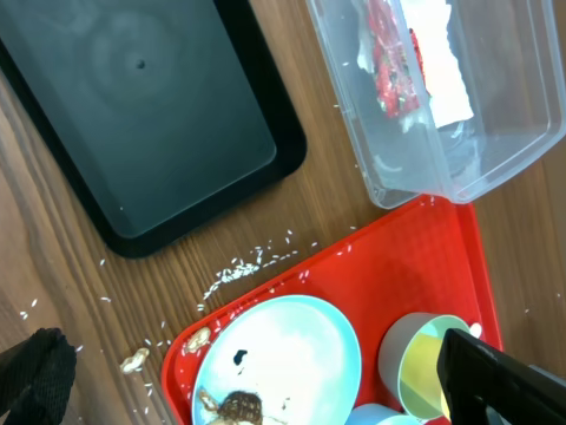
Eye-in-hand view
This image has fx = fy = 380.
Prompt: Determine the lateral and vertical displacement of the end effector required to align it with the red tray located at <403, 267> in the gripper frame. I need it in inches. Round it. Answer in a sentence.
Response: It's 7 inches to the right and 7 inches down in the gripper's frame.

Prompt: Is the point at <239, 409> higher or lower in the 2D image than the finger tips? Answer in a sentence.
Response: In the 2D image, the point at <239, 409> appears lower than the finger tips.

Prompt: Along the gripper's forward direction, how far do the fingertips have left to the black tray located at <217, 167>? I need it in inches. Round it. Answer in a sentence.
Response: The remaining forward travel before the fingers are even with the black tray located at <217, 167> is 10 inches.

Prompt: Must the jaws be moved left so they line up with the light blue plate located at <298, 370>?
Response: No

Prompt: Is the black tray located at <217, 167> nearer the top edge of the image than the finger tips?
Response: Yes.

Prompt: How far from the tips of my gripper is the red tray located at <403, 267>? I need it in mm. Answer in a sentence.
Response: From the fingertips, the distance to the red tray located at <403, 267> comes to 395 millimeters.

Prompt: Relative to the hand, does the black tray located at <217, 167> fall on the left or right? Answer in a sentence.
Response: Relative to the end effector, the black tray located at <217, 167> falls on the left.

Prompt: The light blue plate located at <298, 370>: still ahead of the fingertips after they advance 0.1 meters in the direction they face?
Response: Yes

